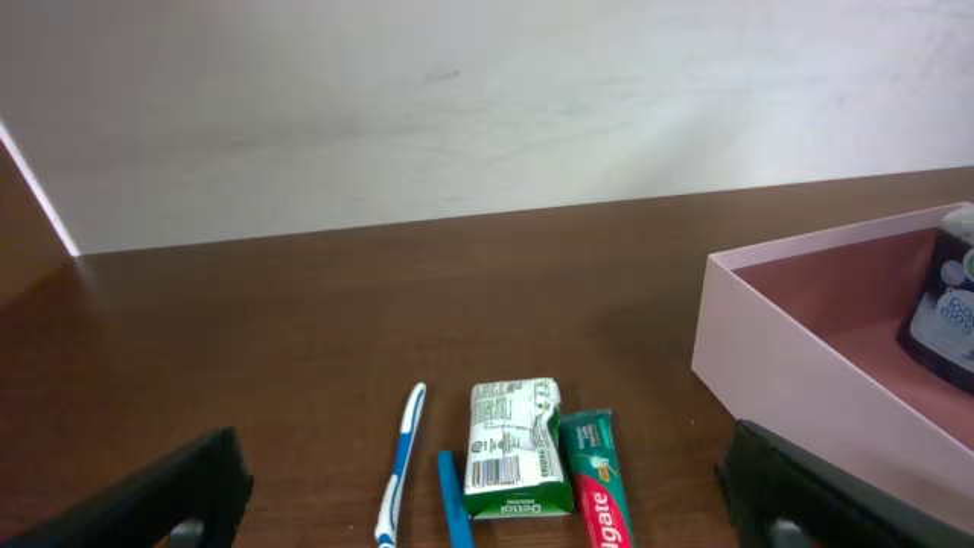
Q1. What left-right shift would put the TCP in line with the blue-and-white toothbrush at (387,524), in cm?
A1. left: 5.2

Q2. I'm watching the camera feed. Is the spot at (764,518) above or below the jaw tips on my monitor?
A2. below

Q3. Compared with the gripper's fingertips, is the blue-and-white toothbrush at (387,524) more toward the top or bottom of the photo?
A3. bottom

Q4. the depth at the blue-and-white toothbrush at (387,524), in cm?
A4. 25.7

